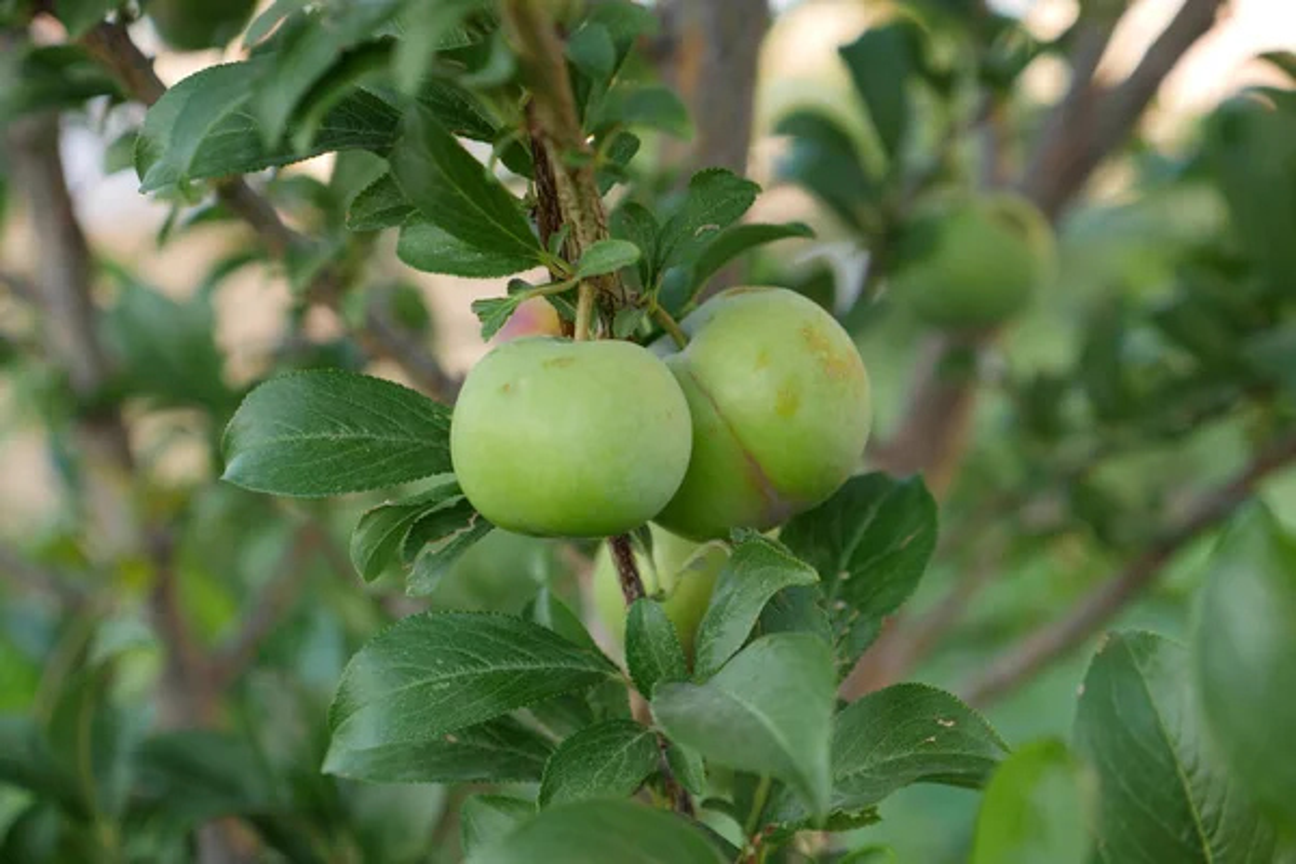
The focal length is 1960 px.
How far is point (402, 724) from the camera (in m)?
0.36
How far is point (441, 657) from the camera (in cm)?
36.7
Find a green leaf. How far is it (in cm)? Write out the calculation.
Position in the image: (450, 679)
Endpoints: (329, 711), (601, 655)
Apparent size = √((601 - 329)² + (711 - 655)²) = 278 px
Actual size ≈ 5.2 cm
Distance from the camera = focal length · actual size / apparent size = 1960 · 5.2 / 278 = 36.7 cm
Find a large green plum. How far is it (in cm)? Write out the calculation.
Position in the image: (765, 411)
Endpoints: (726, 534), (791, 292)
Apparent size = √((791 - 726)² + (534 - 292)²) = 251 px
Actual size ≈ 4.8 cm
Distance from the camera = focal length · actual size / apparent size = 1960 · 4.8 / 251 = 37.5 cm
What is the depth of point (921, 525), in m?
0.42
